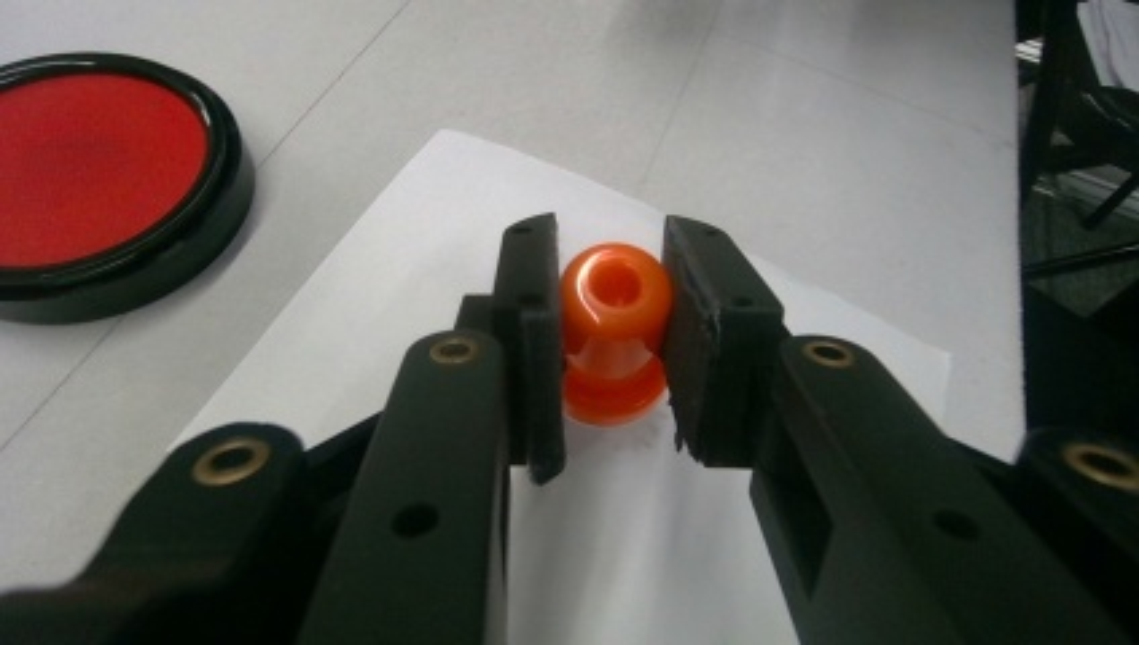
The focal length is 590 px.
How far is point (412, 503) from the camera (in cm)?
5.0
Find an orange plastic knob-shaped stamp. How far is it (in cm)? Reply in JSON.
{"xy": [613, 278], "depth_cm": 9.9}
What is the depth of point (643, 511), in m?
0.119
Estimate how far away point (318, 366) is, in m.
0.125
